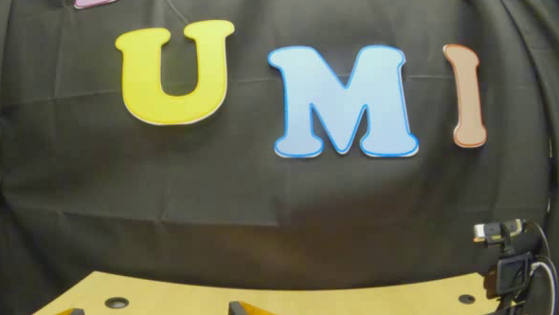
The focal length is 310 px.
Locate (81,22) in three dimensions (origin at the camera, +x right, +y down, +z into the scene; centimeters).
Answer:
(-56.8, -51.2, 72.2)

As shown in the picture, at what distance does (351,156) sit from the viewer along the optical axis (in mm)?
730

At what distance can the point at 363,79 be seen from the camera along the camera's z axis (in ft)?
2.428

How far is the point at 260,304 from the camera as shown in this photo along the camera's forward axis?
1.958 feet

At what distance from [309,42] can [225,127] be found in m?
0.340

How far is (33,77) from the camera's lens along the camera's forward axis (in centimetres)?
69.4

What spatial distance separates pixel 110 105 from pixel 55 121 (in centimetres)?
19.4

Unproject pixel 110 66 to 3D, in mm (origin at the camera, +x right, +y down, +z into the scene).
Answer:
(-450, -302, 719)

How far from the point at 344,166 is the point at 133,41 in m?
0.668

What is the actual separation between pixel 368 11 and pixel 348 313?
84.7 centimetres

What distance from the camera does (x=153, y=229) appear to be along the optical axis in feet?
2.248

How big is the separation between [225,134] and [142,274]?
468 mm

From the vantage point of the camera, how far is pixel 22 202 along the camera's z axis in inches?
25.98

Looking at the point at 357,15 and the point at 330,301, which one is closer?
the point at 330,301

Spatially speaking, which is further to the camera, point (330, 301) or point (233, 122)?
point (233, 122)

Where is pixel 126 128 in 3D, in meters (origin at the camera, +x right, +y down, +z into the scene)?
(-0.386, -0.089, 0.701)

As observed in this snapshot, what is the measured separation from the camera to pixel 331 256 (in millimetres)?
715

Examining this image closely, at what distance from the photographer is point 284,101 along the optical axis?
72.9 cm

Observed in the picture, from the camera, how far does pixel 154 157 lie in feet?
2.294

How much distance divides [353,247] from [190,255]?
0.410 metres
